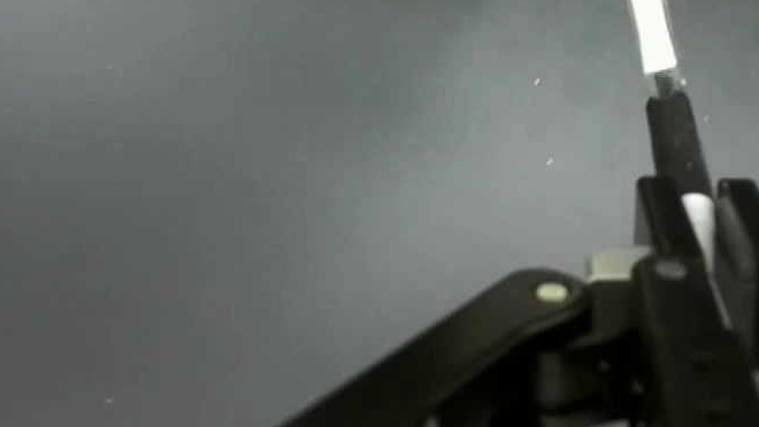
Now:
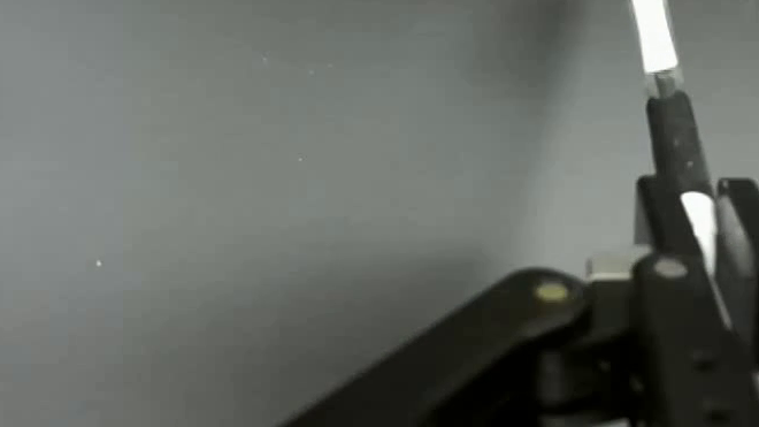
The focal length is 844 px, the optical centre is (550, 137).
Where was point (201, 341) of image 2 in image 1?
[1, 253]
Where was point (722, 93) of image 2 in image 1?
[466, 185]
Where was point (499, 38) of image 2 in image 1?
[301, 95]
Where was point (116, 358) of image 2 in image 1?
out of view
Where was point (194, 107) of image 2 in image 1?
[42, 84]
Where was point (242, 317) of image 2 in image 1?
[36, 245]
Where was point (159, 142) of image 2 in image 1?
[8, 103]
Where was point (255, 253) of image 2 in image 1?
[59, 204]
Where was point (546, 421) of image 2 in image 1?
on the gripper
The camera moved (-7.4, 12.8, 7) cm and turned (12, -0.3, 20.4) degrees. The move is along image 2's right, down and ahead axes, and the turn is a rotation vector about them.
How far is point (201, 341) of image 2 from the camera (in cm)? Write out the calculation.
Match in image 1: (1, 253)
Lens distortion: small
Corrected for the turn = (1, 253) rotated by (-12, 0.3, -20.4) degrees = (77, 640)
Disparity in y = 640 - 341 = 299 px
Pixels from centre = 640 - 137 = 503 px
Depth = (focal length × move down - pixels from centre × move ahead) / disparity = (844 × 12.8 - 503 × 7) / 299 = (10803.2 - 3521) / 299 = 7282.2 / 299 = 24.4 cm
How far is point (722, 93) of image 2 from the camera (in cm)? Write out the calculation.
Match in image 1: (466, 185)
Lens distortion: small
Corrected for the turn = (466, 185) rotated by (-12, 0.3, -20.4) degrees = (522, 390)
Disparity in y = 390 - 93 = 297 px
Pixels from centre = 390 - 137 = 253 px
Depth = (focal length × move down - pixels from centre × move ahead) / disparity = (844 × 12.8 - 253 × 7) / 297 = (10803.2 - 1771) / 297 = 9032.2 / 297 = 30.4 cm
